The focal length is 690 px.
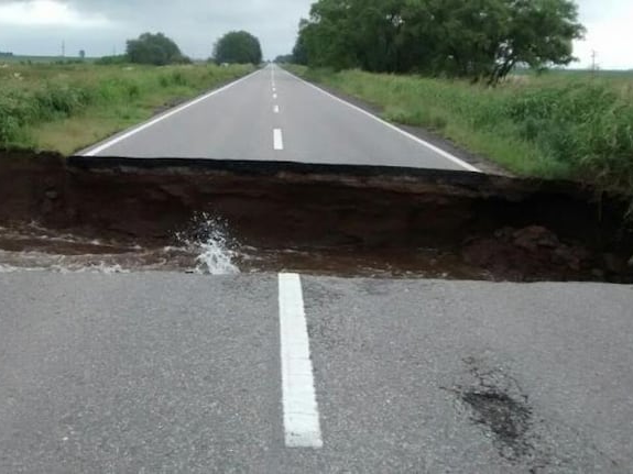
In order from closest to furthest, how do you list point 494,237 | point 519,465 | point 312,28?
point 519,465, point 494,237, point 312,28

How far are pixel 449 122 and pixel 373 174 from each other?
7919 mm

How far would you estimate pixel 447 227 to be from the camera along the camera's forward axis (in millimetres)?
8710

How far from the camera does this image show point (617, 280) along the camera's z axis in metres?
7.27

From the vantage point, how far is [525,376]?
3.92m

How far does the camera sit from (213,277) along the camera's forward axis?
5.56 m

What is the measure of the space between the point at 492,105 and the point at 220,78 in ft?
147

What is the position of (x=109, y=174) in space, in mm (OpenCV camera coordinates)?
(-2715, -823, 8929)

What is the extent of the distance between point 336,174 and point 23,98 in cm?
711

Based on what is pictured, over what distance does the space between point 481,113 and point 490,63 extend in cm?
3913

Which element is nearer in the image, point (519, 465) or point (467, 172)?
point (519, 465)

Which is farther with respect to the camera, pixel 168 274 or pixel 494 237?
pixel 494 237

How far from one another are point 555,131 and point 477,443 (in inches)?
339

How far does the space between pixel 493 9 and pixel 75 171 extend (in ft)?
151

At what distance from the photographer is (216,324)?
4.46 meters

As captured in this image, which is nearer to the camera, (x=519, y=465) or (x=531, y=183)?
(x=519, y=465)

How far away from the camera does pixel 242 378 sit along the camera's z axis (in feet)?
12.1

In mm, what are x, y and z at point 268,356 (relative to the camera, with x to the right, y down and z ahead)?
(-281, 694, 3985)

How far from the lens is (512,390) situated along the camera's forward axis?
374 centimetres

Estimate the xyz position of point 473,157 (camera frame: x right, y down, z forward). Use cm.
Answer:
(250, -126, 1118)

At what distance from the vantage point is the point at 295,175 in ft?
29.9

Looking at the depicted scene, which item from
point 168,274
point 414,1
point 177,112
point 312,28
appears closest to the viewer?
point 168,274

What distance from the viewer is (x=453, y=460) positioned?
3.05 metres
